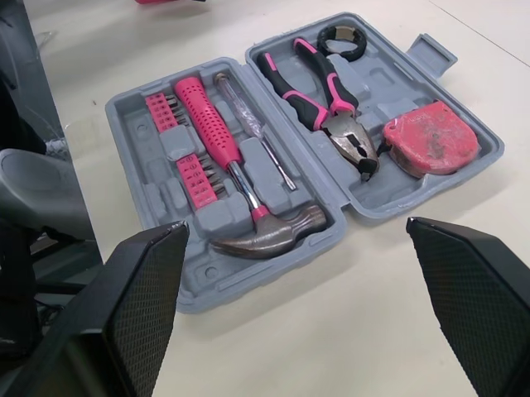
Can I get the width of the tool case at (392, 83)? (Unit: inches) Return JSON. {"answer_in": 9.8}
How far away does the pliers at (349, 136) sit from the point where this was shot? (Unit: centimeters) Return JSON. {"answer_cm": 24.3}
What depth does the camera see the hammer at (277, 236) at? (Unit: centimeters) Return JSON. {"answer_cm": 20.7}
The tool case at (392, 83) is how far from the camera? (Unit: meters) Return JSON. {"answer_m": 0.284}
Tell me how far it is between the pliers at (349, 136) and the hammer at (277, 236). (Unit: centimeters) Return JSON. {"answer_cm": 9.6}
